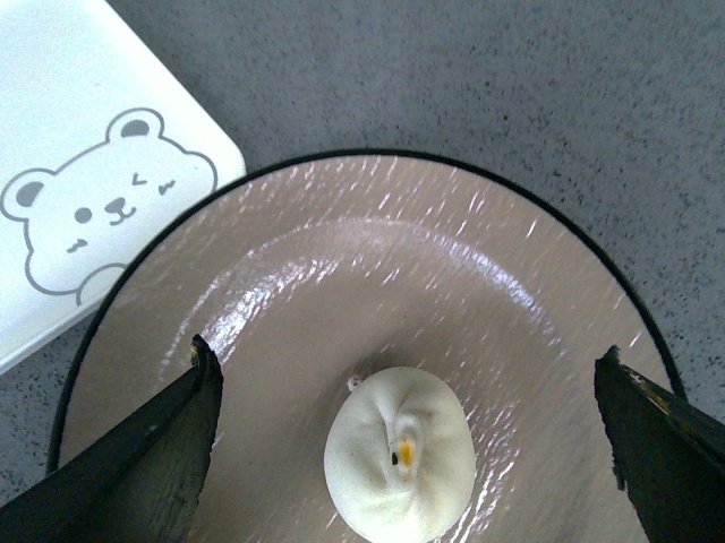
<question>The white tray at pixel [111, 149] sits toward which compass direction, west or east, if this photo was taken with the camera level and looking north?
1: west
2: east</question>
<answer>1</answer>
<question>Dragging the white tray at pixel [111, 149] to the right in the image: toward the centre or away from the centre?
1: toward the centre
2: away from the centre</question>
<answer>1</answer>
